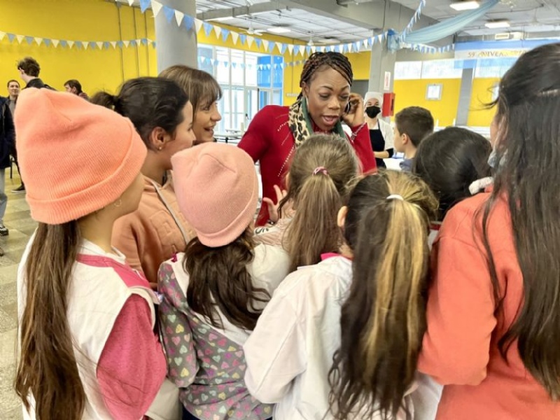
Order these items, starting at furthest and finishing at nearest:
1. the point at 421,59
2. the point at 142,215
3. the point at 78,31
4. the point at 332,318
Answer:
the point at 421,59 > the point at 78,31 > the point at 142,215 > the point at 332,318

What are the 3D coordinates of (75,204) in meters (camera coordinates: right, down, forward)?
(-0.40, -0.01, 0.75)

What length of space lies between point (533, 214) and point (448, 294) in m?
0.21

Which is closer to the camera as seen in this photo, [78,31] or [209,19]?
[78,31]

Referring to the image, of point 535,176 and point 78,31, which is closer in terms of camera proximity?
point 535,176

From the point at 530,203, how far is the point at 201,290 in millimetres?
691

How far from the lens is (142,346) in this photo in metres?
0.81

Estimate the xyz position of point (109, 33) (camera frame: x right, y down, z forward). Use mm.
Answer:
(-3934, -4079, 8773)

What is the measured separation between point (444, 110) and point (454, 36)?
4199 millimetres

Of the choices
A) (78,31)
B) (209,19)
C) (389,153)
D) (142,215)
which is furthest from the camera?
(209,19)

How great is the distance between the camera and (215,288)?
2.89 feet

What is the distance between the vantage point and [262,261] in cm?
96

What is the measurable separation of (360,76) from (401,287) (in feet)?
54.4

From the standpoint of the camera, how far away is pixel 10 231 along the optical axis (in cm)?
399

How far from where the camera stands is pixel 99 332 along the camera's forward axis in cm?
77

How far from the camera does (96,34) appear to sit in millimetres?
8555

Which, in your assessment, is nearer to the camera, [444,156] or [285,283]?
[285,283]

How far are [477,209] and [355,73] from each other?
54.3 feet

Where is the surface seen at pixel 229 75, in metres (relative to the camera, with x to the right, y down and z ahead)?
(-1.63, -4.40, 12.41)

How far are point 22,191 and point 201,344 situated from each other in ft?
19.7

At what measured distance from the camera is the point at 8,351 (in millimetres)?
2096

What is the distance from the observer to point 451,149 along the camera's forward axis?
113 centimetres

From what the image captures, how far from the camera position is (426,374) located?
844 mm
